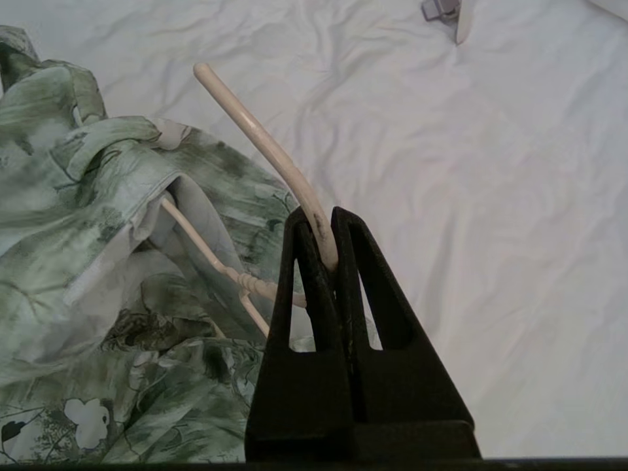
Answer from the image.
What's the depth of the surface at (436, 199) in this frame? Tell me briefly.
Maybe 524 millimeters.

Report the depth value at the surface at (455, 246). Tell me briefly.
Looks like 511 millimeters.

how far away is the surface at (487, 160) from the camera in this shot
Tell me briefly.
Roughly 552 millimeters from the viewpoint.

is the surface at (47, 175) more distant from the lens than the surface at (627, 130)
Nope

